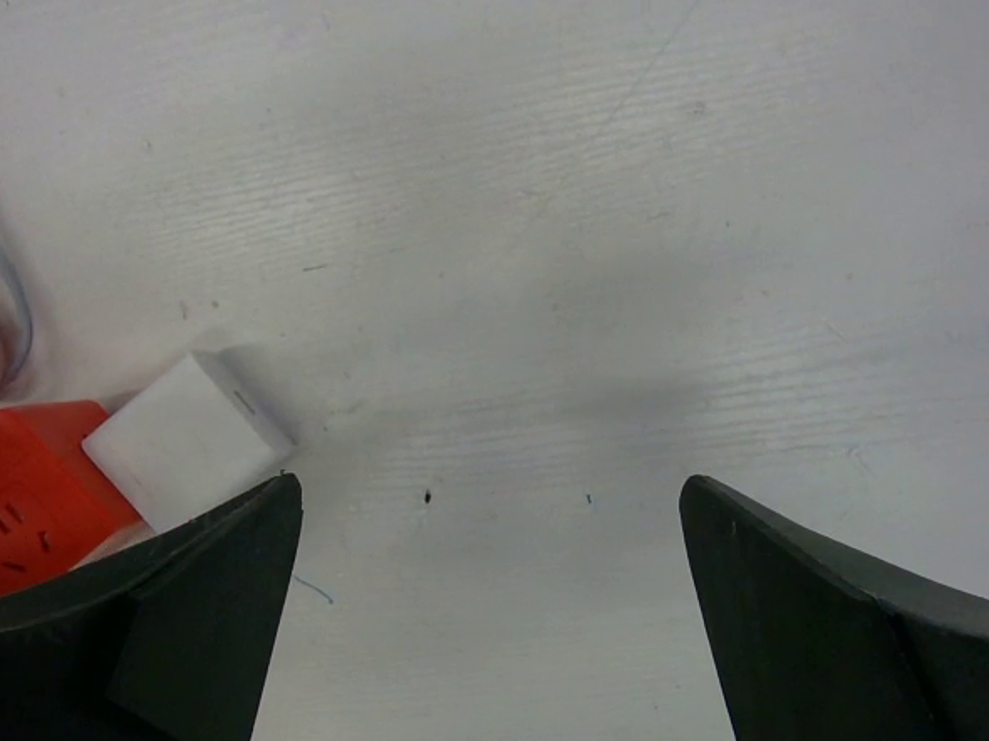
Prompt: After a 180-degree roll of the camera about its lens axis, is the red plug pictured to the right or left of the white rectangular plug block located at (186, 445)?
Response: right

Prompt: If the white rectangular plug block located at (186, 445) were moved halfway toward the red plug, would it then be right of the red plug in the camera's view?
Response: yes

